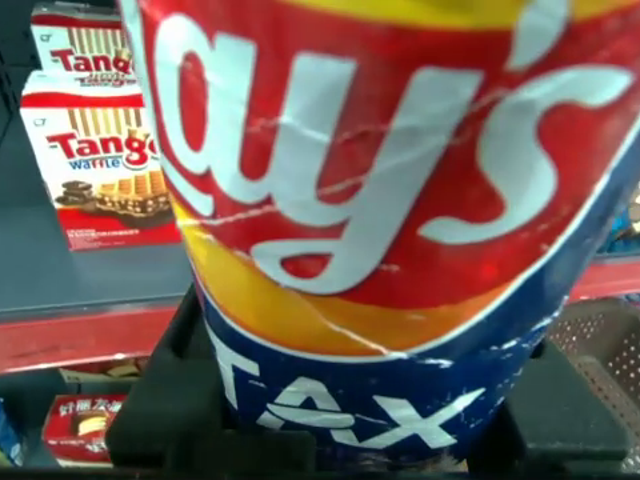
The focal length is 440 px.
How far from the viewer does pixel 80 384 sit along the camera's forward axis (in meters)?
0.60

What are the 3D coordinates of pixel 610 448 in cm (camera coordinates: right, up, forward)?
(4.6, -3.3, 7.2)

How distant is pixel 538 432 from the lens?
7.3cm

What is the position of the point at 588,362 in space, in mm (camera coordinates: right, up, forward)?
(319, -145, 530)

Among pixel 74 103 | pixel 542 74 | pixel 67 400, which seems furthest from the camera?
pixel 67 400

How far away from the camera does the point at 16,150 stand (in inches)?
16.52

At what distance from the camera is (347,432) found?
0.07 meters

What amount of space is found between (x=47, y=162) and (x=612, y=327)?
579 mm

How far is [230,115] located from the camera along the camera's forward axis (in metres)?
0.04

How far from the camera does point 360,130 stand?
0.04 metres

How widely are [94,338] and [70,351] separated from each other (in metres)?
0.02

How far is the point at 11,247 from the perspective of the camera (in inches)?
13.52

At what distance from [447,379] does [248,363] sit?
0.095 feet

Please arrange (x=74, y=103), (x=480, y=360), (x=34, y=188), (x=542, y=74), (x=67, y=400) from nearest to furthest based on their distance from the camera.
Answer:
(x=542, y=74) → (x=480, y=360) → (x=74, y=103) → (x=34, y=188) → (x=67, y=400)

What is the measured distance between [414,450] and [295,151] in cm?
5.9

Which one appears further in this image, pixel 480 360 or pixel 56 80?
pixel 56 80

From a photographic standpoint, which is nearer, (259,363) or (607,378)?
(259,363)

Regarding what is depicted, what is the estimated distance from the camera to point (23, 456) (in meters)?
0.56

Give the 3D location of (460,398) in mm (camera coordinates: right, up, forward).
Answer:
(21, -24, 67)

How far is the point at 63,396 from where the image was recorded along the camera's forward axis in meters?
0.54

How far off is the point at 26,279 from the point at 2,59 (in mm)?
247

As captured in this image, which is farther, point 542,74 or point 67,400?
point 67,400

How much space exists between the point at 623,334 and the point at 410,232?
582 millimetres
